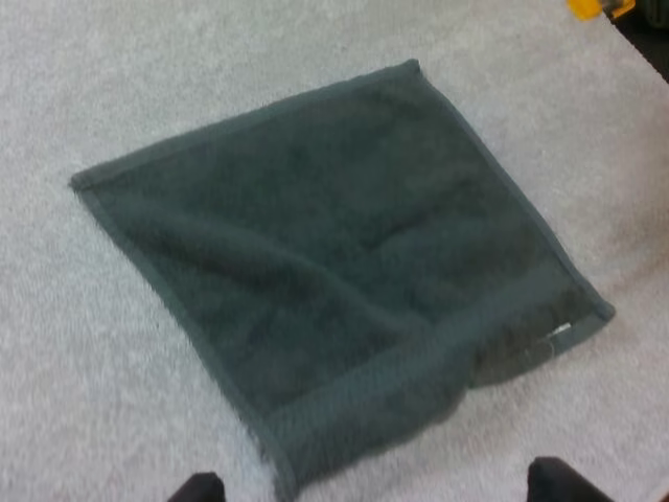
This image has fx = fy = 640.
How far is the label at (561, 329) to pixel (148, 70)? Give it in centimetres. Round it.
Around 33 cm

Need depth of pixel (117, 30) from the camera. Give it in centimetres. Round it.
Around 44 cm

Work out how far the label at (561, 329) is from the camera's viewpoint. Give it in centimetres. Round it.
Around 44 cm

Which of these is closer to the viewer: pixel (259, 81) or pixel (137, 309)?
Pixel (137, 309)

Pixel (462, 205) is less than 96 cm from camera, true? True or false?
True

I'm checking: pixel (40, 87) further than 60 cm from the camera? True or false?
False

